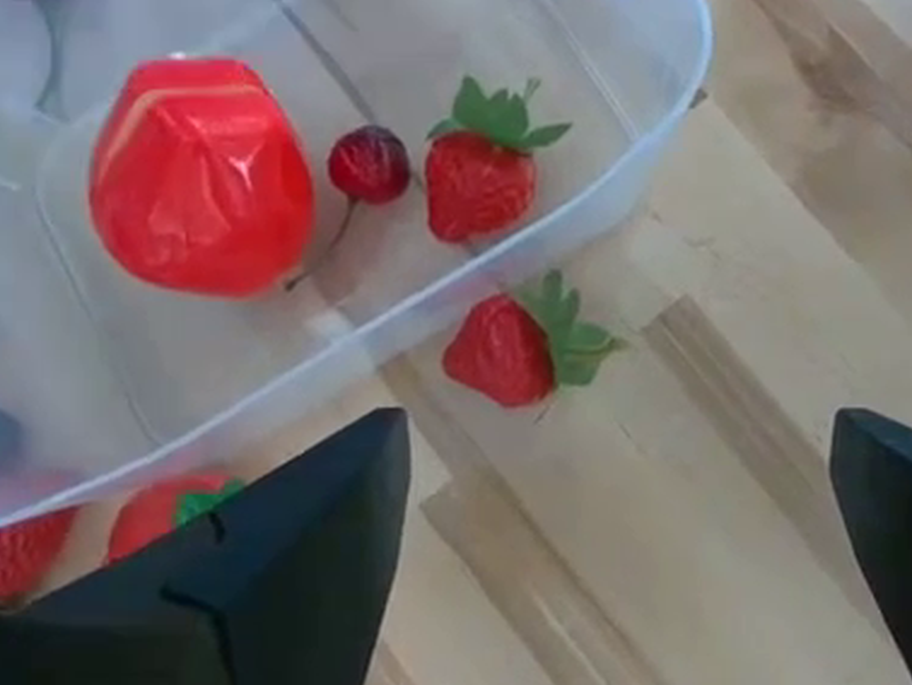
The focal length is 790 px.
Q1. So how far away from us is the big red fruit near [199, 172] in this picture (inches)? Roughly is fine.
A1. About 8 in

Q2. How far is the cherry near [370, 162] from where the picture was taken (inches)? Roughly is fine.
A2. About 9 in

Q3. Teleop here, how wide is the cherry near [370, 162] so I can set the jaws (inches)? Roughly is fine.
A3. About 1 in

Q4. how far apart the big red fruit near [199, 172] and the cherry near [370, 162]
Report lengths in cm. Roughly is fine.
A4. About 5 cm

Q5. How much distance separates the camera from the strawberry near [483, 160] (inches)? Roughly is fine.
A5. About 8 in

